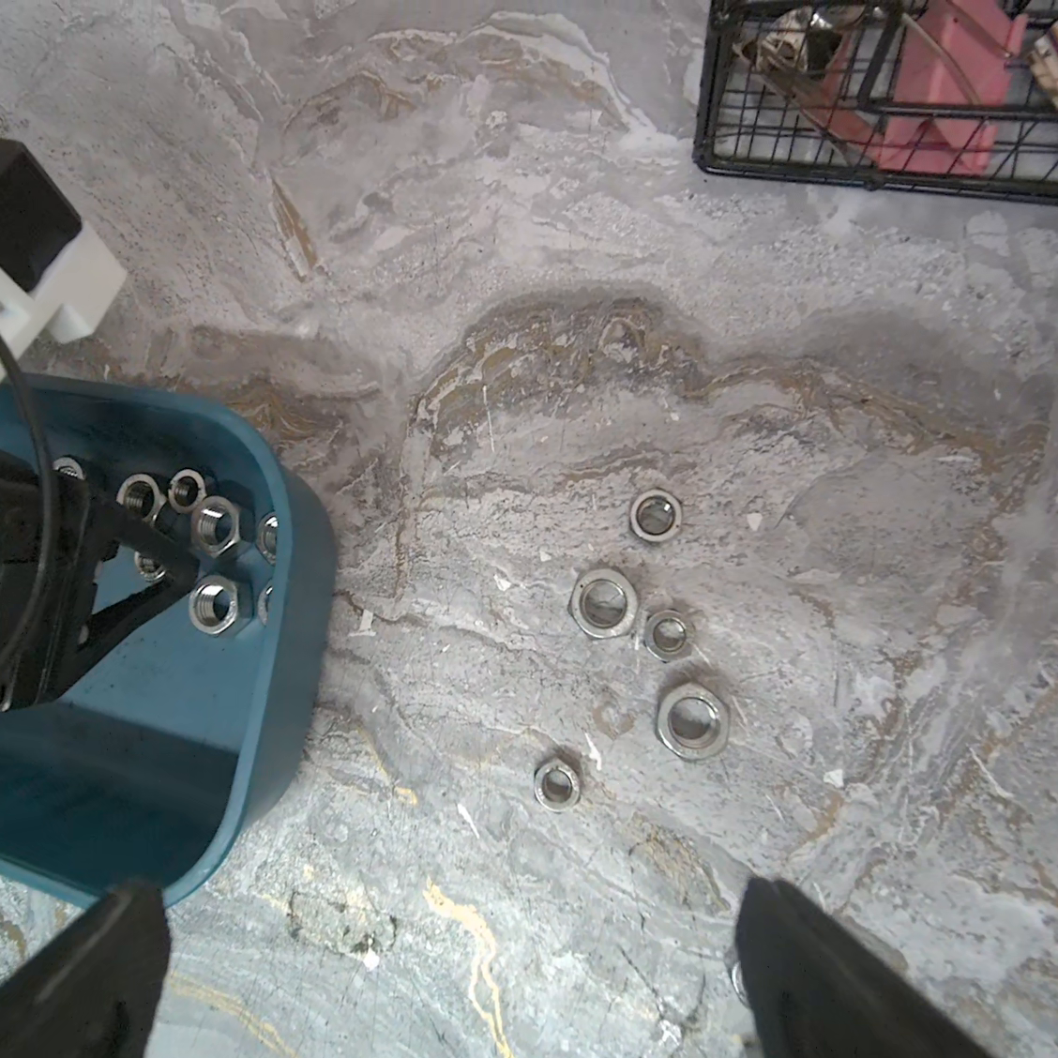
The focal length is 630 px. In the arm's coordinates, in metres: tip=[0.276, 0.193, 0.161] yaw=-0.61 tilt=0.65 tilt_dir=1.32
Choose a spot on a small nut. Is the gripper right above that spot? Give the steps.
Small nut: at (653, 509)
Spot straight below the gripper: (560, 759)
Gap right in the picture ≈ 0.036 m
Gap up in the picture ≈ 0.087 m
Picture right, in the arm's axes = (cos(yaw), sin(yaw)) = (cos(-0.61), sin(-0.61)) = (0.820, -0.573)
Picture up, in the arm's axes = (-sin(yaw), cos(yaw)) = (0.573, 0.820)
Move = gap right * picture right + gap up * picture up = 0.036 * (0.820, -0.573) + 0.087 * (0.573, 0.820) = (0.079, 0.051) m
New position = tip + move = (0.276, 0.193) + (0.079, 0.051) = (0.355, 0.244) m
Length of the move = sqrt(0.079^2 + 0.051^2) = 0.094 m
Lined up (within 0.02 m)? 0.094 >= 0.02, so no
